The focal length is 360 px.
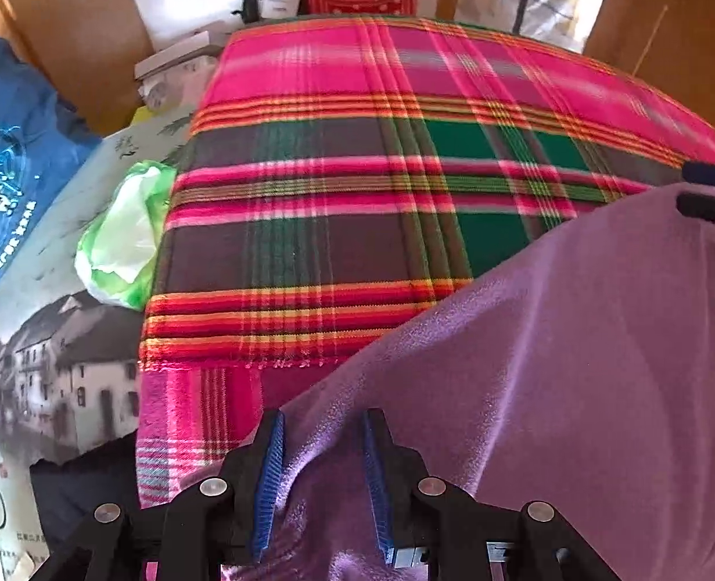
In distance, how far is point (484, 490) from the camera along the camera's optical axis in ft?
0.365

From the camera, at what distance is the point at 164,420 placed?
124 mm

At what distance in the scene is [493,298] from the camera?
13.7 centimetres

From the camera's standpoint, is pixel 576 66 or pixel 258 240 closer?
pixel 258 240

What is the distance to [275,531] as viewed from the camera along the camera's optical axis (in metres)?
0.094

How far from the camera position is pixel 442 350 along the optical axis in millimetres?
128

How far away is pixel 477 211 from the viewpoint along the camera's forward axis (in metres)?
0.173

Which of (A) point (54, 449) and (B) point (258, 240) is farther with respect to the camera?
(A) point (54, 449)

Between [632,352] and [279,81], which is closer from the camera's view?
[632,352]

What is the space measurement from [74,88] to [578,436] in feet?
3.171

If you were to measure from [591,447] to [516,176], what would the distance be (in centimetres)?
14.7

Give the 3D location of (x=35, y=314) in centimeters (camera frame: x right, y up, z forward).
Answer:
(-34.2, -1.5, 26.7)

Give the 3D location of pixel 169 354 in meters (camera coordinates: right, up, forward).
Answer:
(-0.079, -0.026, 0.134)

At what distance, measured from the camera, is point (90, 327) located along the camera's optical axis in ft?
0.865

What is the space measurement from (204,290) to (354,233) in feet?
0.235

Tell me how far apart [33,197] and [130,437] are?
0.326 metres

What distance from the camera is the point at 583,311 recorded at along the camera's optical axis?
5.59 inches

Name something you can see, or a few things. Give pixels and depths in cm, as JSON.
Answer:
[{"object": "green plastic bag", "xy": [126, 235], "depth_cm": 25.2}, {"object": "purple garment", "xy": [590, 391], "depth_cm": 12.7}, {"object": "plaid blanket", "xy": [387, 205], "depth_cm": 17.1}]
